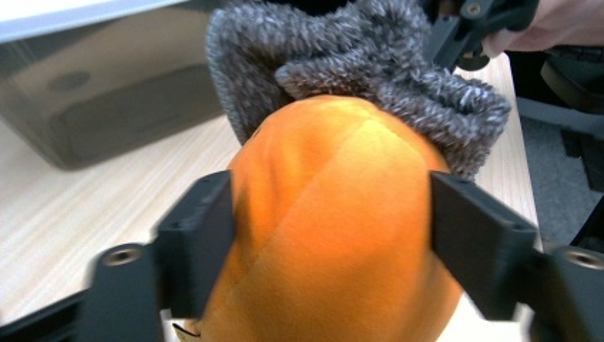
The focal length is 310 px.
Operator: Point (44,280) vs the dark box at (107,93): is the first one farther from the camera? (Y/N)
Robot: N
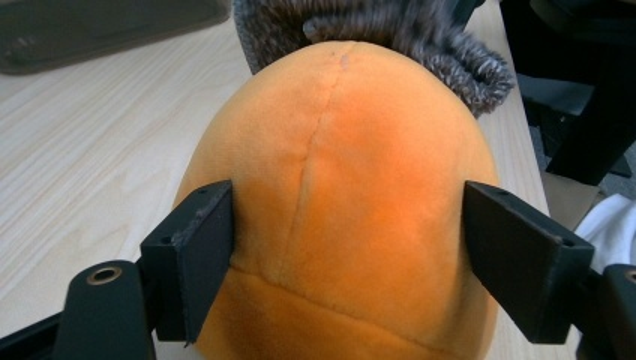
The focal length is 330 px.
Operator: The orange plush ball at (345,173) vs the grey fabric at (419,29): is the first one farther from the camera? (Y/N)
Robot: N
